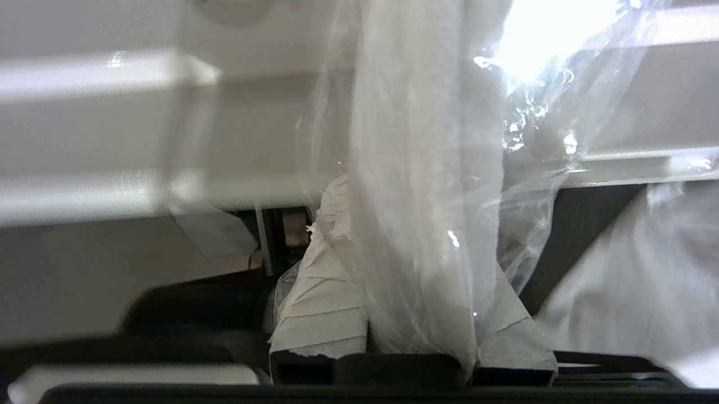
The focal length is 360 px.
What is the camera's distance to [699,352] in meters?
0.49

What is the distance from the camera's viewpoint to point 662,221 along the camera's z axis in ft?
1.73

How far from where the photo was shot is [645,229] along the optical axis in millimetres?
553

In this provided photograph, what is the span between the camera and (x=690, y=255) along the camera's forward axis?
0.49 metres

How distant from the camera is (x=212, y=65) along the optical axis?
0.44 meters

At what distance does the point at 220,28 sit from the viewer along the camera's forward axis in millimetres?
413
